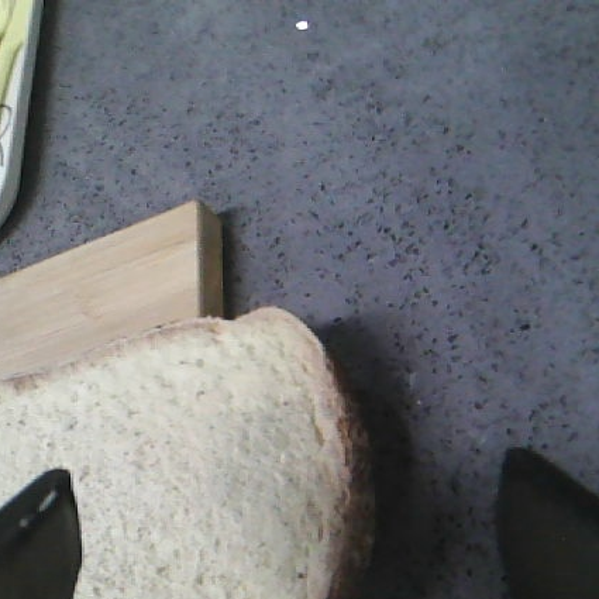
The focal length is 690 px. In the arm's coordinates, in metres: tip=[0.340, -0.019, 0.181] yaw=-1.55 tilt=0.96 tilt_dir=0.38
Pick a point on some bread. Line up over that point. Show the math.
Bread: pixel (207, 437)
Where the gripper would land: (444, 582)
Offset right in the image ≈ -0.052 m
Offset up in the image ≈ 0.038 m
Image right, in the arm's axes = (cos(yaw), sin(yaw)) = (cos(-1.55), sin(-1.55)) = (0.021, -1.000)
Image up, in the arm's axes = (-sin(yaw), cos(yaw)) = (1.000, 0.021)
Move = offset right × image right + offset up × image up = -0.052 × (0.021, -1.000) + 0.038 × (1.000, 0.021) = (0.037, 0.053) m
Goal = tip + move = (0.340, -0.019) + (0.037, 0.053) = (0.377, 0.034) m
Distance to move = √(0.037² + 0.053²) = 0.065 m
Lined up already (within 0.02 m)? 0.065 ≥ 0.02, so no
